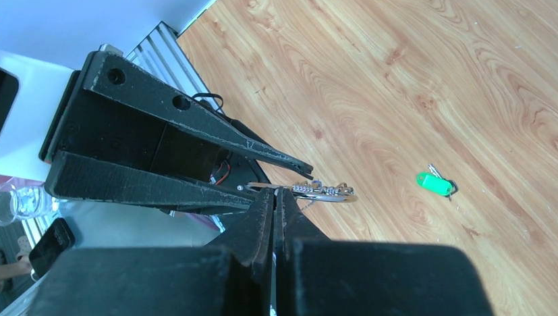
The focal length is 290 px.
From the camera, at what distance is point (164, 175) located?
0.159 m

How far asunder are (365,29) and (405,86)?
117 mm

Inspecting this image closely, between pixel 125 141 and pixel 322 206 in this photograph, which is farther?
pixel 322 206

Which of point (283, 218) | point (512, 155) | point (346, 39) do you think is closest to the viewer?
point (283, 218)

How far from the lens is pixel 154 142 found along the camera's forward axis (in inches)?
6.61

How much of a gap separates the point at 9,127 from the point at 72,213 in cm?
64.2

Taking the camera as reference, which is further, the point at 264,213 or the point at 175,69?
the point at 175,69

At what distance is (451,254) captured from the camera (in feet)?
0.110

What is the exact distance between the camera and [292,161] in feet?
0.525

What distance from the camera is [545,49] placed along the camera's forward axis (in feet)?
1.299

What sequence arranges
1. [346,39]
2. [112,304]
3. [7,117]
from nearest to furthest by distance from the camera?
[112,304]
[7,117]
[346,39]

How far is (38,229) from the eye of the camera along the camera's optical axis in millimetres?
682

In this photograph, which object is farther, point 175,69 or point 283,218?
point 175,69

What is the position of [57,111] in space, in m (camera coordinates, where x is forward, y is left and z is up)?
(0.137, 0.107, 0.023)

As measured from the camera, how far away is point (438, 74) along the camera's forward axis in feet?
1.429

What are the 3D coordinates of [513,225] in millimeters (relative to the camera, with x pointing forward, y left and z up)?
(394, -319, -91)

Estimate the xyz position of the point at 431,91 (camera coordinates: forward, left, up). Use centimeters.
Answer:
(43.7, -23.0, 10.0)

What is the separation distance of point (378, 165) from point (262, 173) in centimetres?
19.5

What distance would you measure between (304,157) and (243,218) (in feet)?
1.307

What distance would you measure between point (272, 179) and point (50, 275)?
0.477m

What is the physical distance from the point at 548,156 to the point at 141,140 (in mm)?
491

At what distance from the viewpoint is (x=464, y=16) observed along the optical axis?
16.91 inches

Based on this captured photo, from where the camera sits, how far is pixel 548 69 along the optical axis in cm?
39.4
